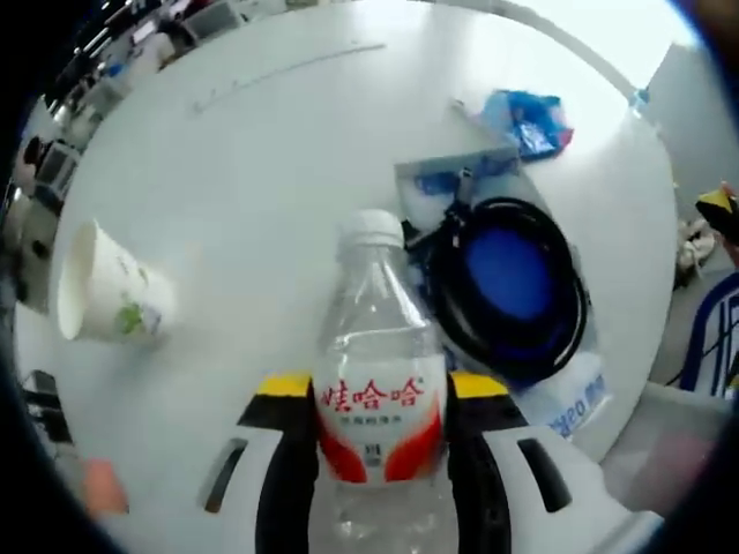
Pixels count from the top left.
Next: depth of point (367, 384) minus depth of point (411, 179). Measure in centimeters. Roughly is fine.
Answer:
Around -7 cm
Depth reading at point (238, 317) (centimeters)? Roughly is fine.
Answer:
Around 13 cm
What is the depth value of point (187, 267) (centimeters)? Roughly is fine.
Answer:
Around 14 cm
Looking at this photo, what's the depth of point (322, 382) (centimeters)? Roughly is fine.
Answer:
Around 9 cm
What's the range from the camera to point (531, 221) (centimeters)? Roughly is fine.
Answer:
Around 14 cm
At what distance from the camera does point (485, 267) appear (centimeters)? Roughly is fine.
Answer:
Around 14 cm
